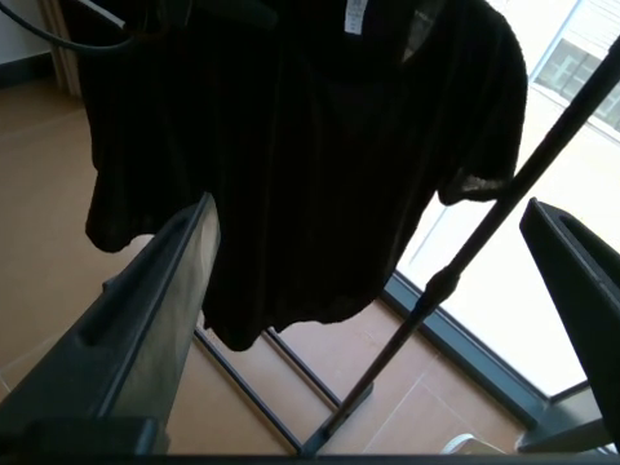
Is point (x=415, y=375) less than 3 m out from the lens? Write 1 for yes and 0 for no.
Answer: 1
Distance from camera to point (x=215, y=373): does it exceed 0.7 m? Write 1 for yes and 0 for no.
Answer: 1
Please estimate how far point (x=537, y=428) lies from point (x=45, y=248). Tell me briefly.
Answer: About 1.64 m apart.
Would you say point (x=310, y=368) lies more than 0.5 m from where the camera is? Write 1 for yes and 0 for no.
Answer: 1
